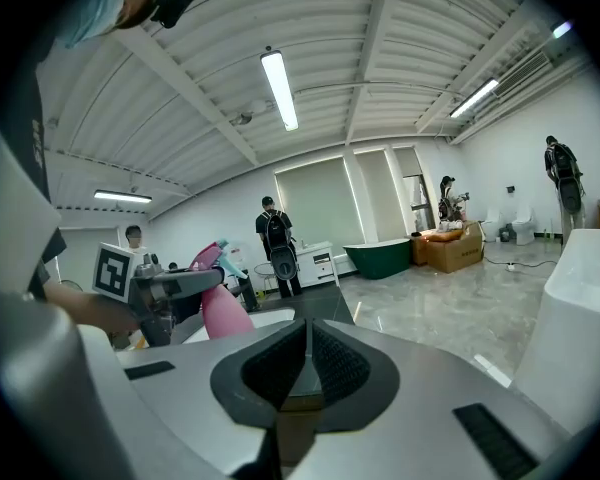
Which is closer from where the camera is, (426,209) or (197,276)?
(197,276)

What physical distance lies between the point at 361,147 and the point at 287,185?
1.91 meters

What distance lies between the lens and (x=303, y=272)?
8.864 ft

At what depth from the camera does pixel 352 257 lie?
2.70m

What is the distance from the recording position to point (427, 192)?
2.91 meters

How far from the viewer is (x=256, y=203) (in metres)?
3.24

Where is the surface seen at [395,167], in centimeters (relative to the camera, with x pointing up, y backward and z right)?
(166.3, -288.4, 214.9)

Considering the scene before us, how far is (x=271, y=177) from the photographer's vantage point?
10.490 feet

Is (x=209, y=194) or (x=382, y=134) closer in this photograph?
(x=382, y=134)

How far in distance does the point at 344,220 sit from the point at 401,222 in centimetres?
134.6

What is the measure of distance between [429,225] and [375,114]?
111.93 inches

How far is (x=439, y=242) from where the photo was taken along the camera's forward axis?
1.81 meters

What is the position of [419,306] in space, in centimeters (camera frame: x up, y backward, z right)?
(-73.0, -130.3, 131.1)

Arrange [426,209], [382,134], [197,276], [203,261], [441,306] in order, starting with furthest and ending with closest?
[426,209] → [382,134] → [441,306] → [203,261] → [197,276]

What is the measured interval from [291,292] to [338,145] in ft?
10.53

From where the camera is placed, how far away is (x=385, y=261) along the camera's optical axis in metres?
2.31

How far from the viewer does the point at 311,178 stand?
3.21 meters

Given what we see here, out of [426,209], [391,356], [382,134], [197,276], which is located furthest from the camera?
[426,209]

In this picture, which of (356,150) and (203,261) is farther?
(356,150)

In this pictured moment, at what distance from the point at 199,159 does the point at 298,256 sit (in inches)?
106.43

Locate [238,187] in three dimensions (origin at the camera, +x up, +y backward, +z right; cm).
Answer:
(121.3, -326.9, -142.1)

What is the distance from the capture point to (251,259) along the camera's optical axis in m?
3.26

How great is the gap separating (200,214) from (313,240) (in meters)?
2.85
